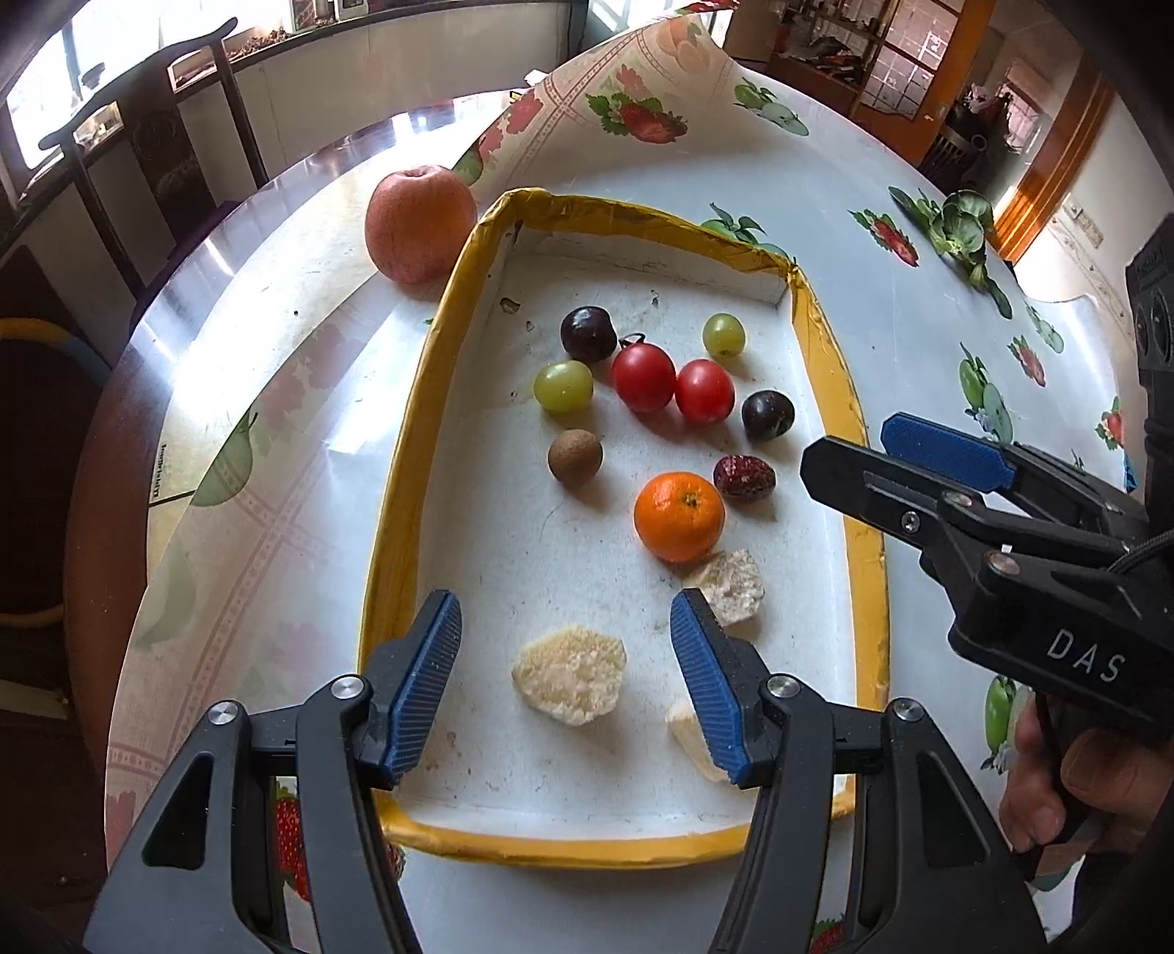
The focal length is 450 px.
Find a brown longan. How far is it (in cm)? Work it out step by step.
Location: (574, 456)
Edge pixels: (555, 477), (596, 436)
Span in pixels = √((596 − 555)² + (477 − 436)²) = 58 px
True span ≈ 2.3 cm
Distance = focal length × true span / span in pixels = 450 × 2.3 / 58 = 17.8 cm
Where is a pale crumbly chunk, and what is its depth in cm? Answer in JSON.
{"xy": [569, 674], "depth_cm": 12.6}
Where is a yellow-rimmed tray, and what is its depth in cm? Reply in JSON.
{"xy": [412, 456], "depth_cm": 14.5}
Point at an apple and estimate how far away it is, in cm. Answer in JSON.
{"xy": [420, 223], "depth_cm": 19.9}
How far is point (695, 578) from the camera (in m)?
0.166
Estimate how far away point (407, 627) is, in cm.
13.8
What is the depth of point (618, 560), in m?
0.178
